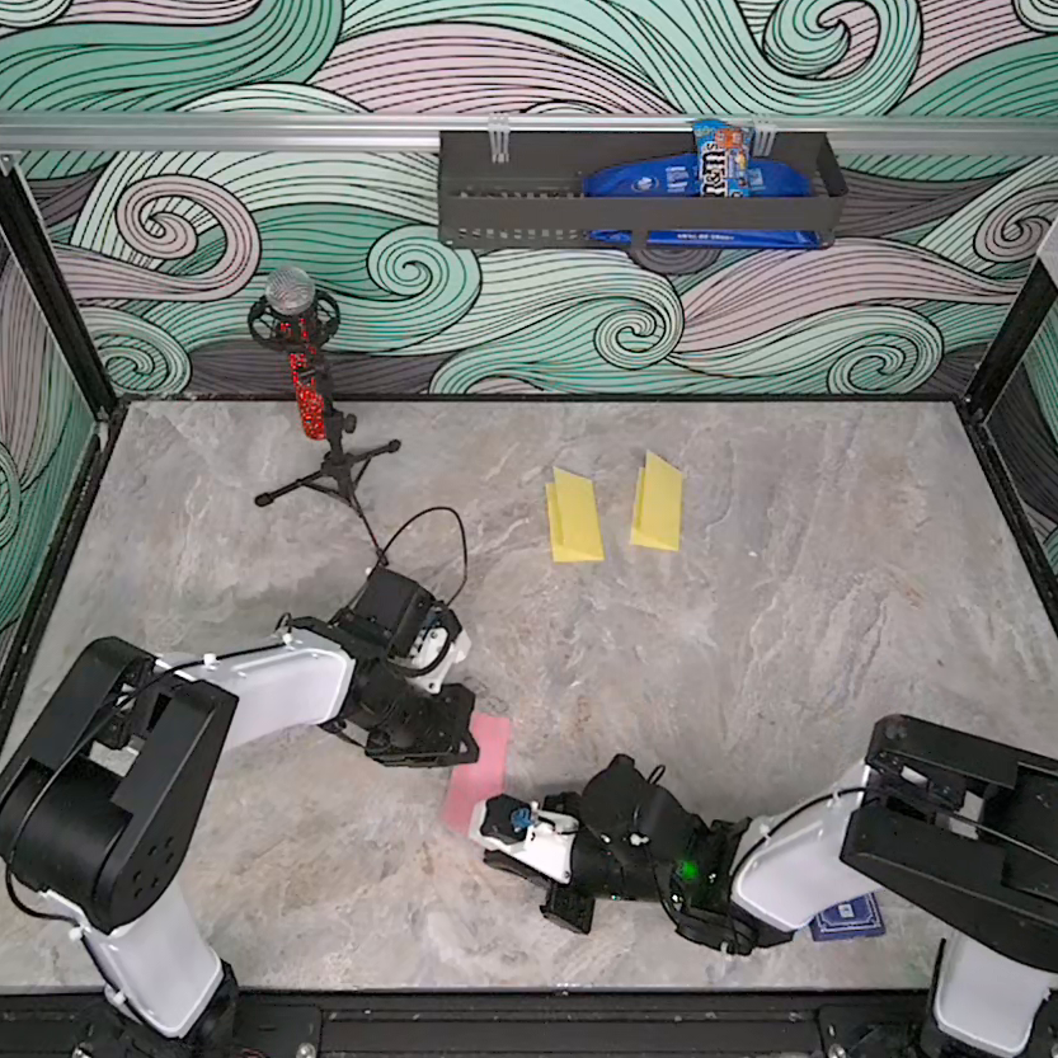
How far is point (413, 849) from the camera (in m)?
0.86
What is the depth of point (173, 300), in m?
1.17
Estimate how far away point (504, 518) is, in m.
1.11
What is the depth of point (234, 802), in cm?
89.0
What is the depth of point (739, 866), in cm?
64.8
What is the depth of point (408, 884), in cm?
84.3
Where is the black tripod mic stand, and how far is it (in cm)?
(305, 319), 97.9 cm
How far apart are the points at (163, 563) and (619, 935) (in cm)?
63.5
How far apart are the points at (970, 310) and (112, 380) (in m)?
1.13
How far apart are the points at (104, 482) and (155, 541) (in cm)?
12.6
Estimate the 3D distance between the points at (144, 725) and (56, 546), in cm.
71.0
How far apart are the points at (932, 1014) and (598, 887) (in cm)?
24.9
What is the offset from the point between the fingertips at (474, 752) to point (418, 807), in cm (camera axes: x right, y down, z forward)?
-5.3, 4.3, -3.1
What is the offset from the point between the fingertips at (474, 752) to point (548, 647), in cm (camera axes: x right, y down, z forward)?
7.7, -8.8, 8.8
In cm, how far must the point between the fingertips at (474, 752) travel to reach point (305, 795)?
16.8
